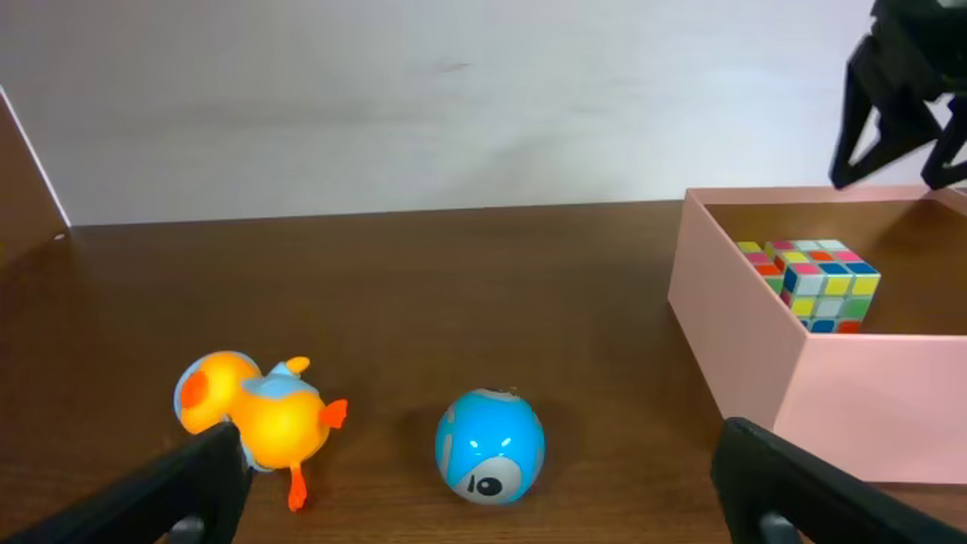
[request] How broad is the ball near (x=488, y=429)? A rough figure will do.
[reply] roughly 0.06 metres
